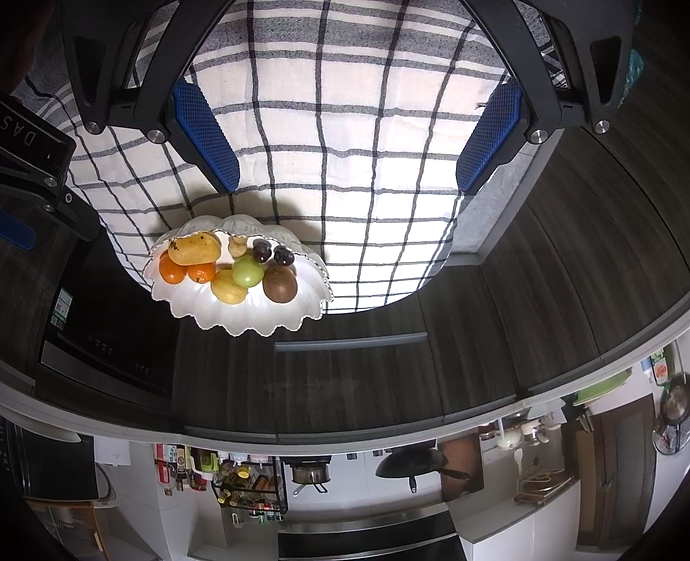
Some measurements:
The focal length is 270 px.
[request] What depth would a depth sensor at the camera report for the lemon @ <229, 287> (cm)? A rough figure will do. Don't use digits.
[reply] thirty-seven centimetres
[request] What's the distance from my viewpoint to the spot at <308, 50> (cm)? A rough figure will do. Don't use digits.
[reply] seventeen centimetres
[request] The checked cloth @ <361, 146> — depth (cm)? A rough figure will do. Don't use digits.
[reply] twenty-six centimetres
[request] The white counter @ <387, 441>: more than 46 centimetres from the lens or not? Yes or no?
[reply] yes
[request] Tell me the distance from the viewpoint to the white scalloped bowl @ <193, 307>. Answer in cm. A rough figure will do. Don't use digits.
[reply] forty-one centimetres
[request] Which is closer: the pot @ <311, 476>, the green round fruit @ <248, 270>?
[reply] the green round fruit
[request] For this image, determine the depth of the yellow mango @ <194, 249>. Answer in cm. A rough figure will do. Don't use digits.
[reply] thirty centimetres
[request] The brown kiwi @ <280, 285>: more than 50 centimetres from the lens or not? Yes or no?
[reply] no
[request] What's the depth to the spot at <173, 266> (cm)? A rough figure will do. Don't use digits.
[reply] thirty-one centimetres
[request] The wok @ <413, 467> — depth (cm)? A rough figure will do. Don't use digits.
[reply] eighty-two centimetres
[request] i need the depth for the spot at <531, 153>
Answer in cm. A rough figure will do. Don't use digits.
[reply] seventy-seven centimetres
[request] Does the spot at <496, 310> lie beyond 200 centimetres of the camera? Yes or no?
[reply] no
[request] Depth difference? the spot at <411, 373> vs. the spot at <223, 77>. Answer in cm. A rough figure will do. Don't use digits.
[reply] seventy-three centimetres
